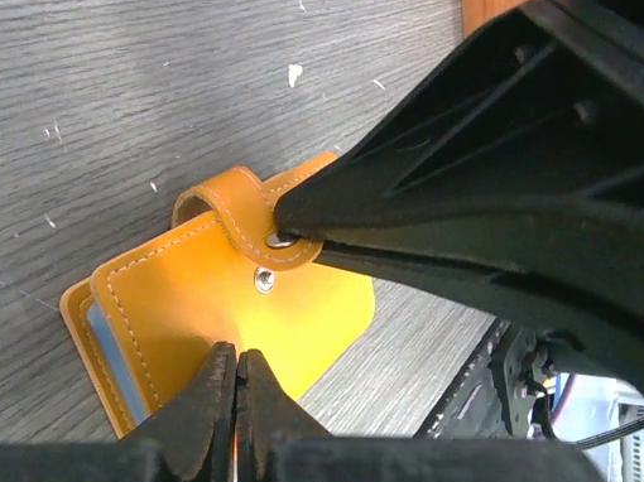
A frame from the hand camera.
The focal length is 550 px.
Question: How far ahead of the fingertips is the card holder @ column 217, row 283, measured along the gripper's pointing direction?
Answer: Around 0.6 in forward.

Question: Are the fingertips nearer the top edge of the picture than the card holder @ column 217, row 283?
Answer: No.

